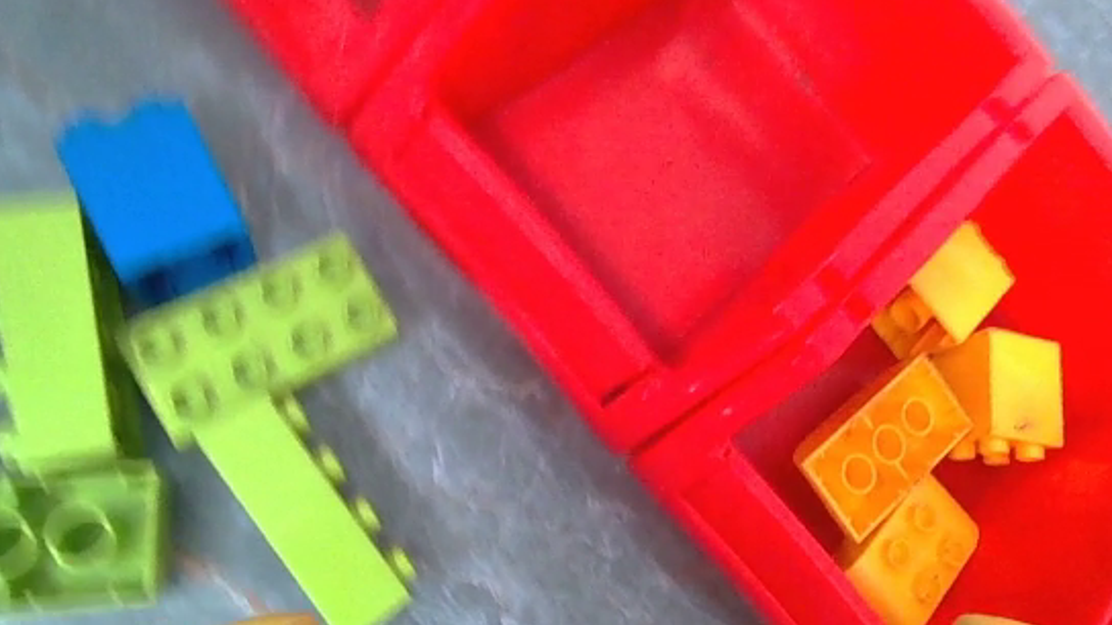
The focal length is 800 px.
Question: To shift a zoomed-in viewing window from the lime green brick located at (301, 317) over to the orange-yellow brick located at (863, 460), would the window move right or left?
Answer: right

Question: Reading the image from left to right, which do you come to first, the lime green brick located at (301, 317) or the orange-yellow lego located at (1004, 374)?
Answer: the lime green brick

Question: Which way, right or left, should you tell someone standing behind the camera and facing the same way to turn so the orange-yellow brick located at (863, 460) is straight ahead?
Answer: right

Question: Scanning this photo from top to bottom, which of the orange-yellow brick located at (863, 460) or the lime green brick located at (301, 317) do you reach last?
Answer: the orange-yellow brick

